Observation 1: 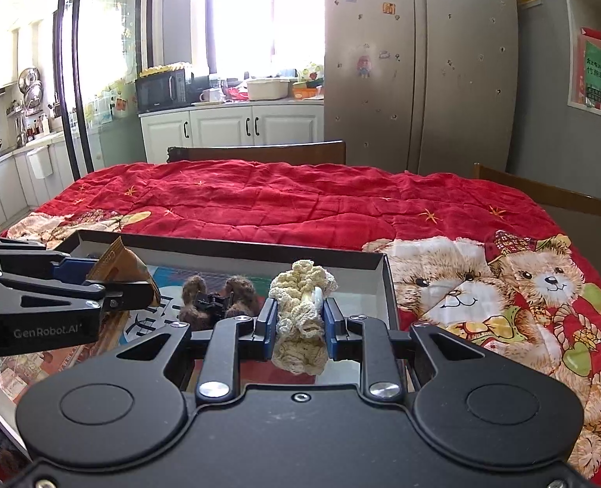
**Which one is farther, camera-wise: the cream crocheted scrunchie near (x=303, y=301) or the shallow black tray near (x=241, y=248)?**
the shallow black tray

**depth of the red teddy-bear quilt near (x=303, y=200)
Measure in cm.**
roughly 38.4 centimeters

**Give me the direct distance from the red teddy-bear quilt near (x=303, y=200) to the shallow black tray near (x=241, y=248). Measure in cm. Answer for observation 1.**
roughly 16.9 centimeters

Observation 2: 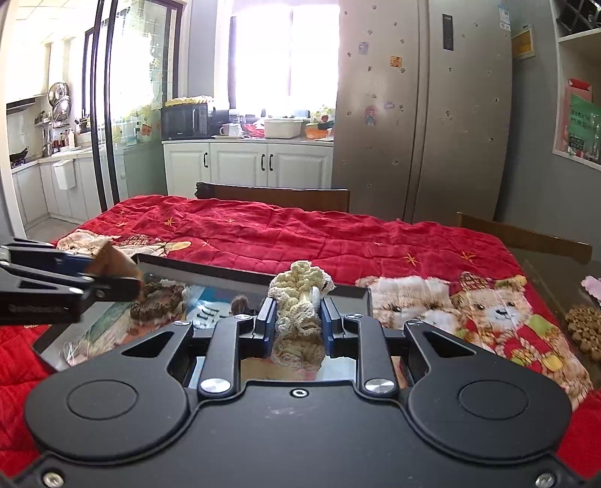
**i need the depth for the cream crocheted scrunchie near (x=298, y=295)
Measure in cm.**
roughly 14.8 centimeters

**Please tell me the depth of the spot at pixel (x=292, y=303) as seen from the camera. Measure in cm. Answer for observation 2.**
roughly 13.8 centimeters

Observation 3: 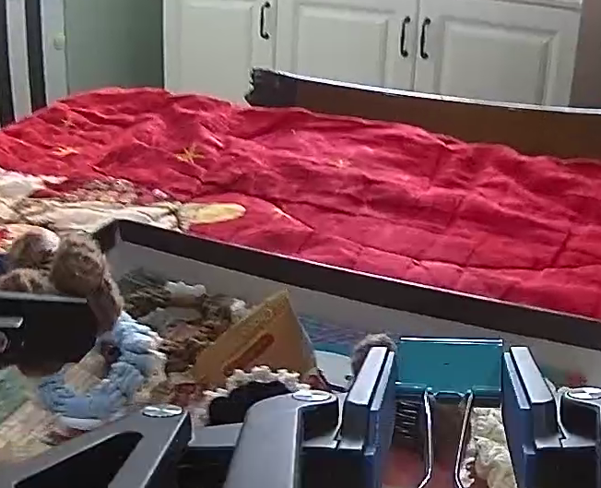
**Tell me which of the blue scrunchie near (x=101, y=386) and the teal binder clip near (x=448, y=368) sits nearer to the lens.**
the teal binder clip

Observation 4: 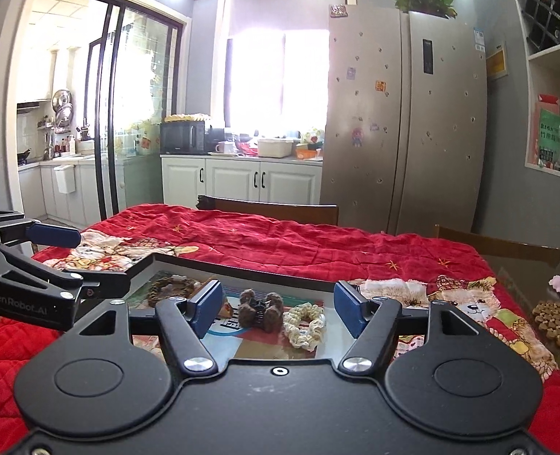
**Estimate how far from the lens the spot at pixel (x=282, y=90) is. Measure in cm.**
roughly 212.5 centimeters

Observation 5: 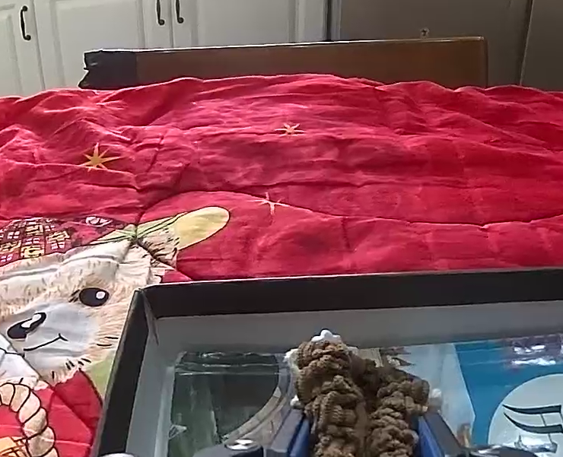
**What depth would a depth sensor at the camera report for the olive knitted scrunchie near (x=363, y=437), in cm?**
roughly 13.2 centimeters

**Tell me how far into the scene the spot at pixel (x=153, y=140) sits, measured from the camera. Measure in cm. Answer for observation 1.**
roughly 183.5 centimeters

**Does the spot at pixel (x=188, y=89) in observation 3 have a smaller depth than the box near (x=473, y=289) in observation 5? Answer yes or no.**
no

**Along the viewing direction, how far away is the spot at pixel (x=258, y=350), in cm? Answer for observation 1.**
roughly 9.1 centimeters

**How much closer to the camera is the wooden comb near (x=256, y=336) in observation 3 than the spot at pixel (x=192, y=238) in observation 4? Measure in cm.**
26.9 centimeters

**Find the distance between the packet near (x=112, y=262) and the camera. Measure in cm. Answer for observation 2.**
roughly 17.5 centimeters

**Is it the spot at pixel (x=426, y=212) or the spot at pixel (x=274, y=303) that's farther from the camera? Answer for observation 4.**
the spot at pixel (x=426, y=212)

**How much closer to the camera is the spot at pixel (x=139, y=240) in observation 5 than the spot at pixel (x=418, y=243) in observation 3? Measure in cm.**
15.2 centimeters

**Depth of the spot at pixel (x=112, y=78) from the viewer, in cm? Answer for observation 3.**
roughly 230.9 centimeters

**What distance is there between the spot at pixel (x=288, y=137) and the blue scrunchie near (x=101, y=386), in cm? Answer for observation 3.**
roughly 39.4 centimeters

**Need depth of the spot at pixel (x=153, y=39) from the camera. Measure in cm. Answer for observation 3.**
roughly 237.4 centimeters

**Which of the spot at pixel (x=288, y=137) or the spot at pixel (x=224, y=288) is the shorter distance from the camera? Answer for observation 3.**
the spot at pixel (x=224, y=288)

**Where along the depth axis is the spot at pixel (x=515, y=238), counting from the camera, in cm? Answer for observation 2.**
roughly 59.0 centimeters

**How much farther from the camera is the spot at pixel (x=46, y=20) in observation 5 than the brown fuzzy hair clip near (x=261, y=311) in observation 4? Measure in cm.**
128.2 centimeters

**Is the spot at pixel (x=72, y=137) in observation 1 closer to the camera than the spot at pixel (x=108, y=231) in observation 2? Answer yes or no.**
no

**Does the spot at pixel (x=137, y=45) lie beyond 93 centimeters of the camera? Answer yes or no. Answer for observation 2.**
yes

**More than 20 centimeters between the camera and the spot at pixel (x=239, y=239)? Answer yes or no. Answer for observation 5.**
yes

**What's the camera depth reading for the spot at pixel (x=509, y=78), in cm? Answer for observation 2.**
roughly 94.0 centimeters

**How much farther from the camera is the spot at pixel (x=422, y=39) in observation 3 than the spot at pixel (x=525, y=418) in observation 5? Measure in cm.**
161.7 centimeters

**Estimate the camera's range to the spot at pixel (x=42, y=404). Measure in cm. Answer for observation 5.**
roughly 20.4 centimeters

